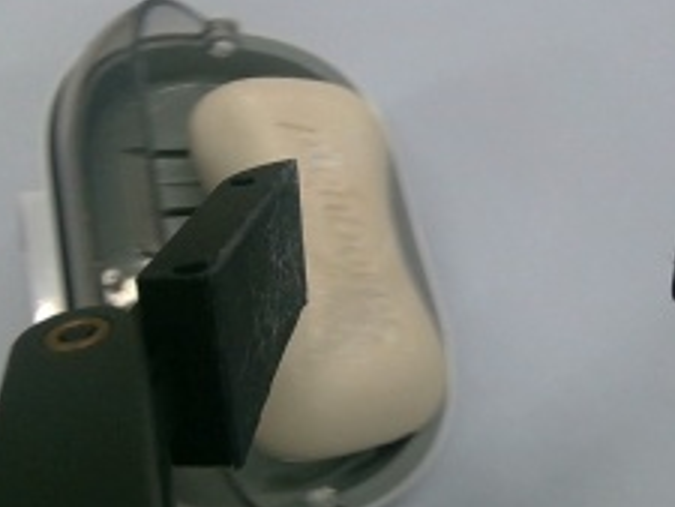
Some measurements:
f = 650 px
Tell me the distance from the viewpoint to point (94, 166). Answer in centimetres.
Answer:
I'd estimate 17.9 centimetres.
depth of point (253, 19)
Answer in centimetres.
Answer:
Point (253, 19) sits about 23.0 centimetres away.
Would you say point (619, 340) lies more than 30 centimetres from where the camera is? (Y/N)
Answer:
N
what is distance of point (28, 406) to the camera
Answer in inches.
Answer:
2.7 inches or so.
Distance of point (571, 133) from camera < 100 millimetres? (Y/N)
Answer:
N
